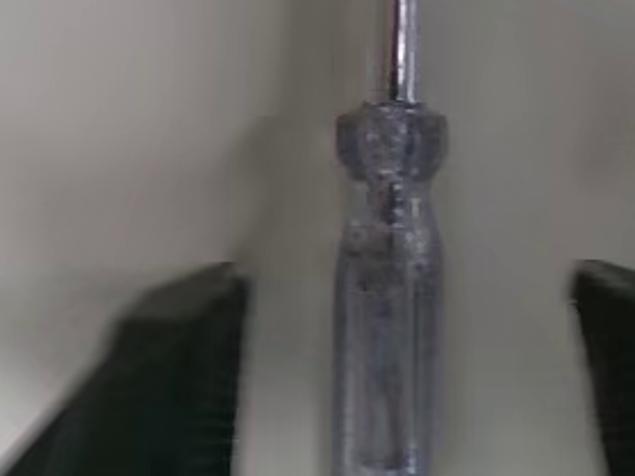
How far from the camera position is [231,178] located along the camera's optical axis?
0.10m

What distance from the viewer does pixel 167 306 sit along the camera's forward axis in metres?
0.08

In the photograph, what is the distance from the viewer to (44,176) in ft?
0.31

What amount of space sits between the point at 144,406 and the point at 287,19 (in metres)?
0.04

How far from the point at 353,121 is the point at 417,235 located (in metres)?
0.01

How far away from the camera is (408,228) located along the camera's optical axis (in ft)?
0.31

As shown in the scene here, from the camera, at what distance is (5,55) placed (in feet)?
0.30

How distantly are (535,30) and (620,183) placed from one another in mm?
20

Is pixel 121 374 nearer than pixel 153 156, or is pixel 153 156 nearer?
pixel 121 374

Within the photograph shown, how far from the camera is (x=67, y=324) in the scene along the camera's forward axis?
0.10m

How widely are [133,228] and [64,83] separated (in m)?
0.02

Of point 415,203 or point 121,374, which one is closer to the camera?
point 121,374

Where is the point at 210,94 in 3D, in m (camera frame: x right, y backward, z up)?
(-0.011, -0.095, 0.015)

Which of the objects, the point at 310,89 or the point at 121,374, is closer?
the point at 121,374

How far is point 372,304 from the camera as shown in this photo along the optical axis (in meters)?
0.09

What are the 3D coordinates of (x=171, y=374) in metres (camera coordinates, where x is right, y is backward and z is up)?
(-0.012, -0.072, -0.011)

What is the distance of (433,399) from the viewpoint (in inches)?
3.94

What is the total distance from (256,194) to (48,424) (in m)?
0.04

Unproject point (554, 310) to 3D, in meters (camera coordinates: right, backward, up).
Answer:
(0.027, -0.103, -0.008)

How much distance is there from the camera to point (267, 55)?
95mm
